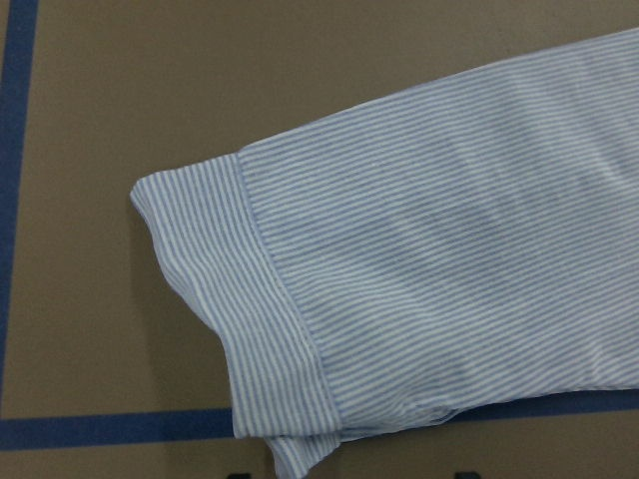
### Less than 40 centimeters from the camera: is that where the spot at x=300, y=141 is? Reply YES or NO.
YES.

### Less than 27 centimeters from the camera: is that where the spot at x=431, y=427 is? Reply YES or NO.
YES.

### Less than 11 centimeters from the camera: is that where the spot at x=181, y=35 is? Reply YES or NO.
NO.

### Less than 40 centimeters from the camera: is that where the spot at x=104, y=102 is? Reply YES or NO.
YES.

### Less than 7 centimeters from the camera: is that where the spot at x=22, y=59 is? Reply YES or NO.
NO.

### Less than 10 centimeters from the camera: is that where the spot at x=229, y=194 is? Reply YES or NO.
NO.

